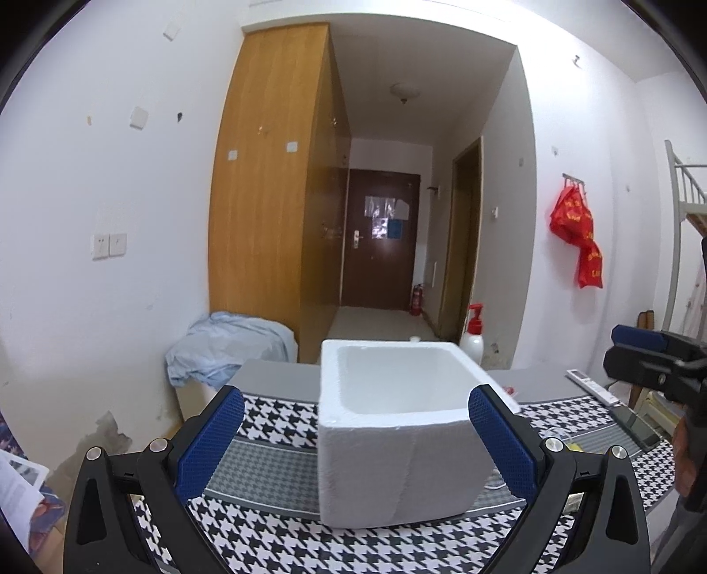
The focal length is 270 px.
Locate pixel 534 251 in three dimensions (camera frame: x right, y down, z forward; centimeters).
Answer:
(98.7, -30.7, 124.5)

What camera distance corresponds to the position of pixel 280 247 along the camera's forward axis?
4.639 feet

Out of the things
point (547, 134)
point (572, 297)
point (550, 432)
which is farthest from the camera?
point (572, 297)

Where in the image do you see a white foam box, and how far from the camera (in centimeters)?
(398, 442), 18.8 centimeters

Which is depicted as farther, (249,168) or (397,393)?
(249,168)

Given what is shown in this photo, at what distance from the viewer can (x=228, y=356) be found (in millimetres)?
1122

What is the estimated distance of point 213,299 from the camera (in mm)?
1504

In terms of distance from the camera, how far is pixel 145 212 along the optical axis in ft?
2.77

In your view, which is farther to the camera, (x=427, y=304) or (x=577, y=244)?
(x=427, y=304)

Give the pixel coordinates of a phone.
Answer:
(636, 426)

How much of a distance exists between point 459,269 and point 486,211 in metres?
0.97

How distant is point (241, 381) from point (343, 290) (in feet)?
11.62

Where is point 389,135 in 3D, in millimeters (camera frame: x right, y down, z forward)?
(471, -2440, 3301)

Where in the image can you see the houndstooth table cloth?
(274,526)

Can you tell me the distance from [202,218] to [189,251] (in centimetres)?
21.8

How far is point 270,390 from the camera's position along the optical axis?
19.49 inches

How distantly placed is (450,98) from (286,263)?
2.29 metres

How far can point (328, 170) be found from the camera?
6.524ft

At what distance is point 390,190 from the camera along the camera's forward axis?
3.65 m

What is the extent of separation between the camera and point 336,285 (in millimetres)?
3419
